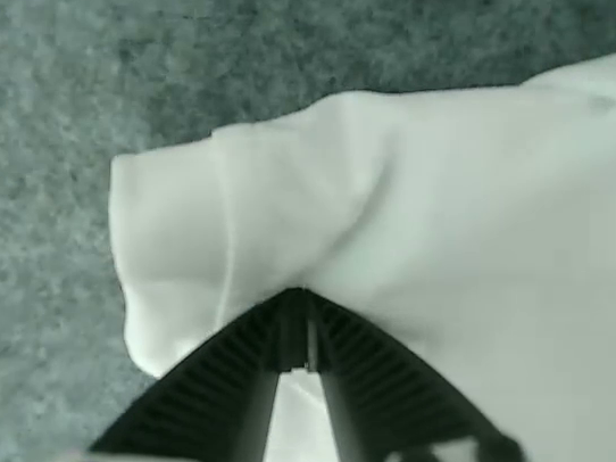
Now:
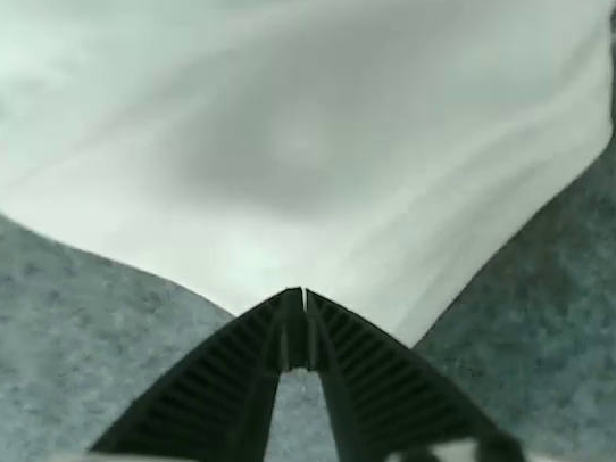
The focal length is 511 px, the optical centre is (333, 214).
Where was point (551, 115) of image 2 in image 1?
out of view
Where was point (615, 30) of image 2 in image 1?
out of view
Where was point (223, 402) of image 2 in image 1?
on the gripper
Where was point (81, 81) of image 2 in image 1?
hidden
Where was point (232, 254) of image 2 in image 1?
out of view
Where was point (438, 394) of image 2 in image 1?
on the gripper
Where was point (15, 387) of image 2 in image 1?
out of view
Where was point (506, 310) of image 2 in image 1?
out of view
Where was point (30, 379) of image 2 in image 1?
out of view
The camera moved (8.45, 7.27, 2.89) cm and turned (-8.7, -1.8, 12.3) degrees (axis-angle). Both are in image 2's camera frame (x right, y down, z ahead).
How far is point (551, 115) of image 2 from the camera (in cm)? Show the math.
In image 1: out of view, so can't triangulate
Depth by eye ≈ 13.5 cm
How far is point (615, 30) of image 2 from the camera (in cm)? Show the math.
In image 1: out of view, so can't triangulate
Depth by eye ≈ 12.5 cm
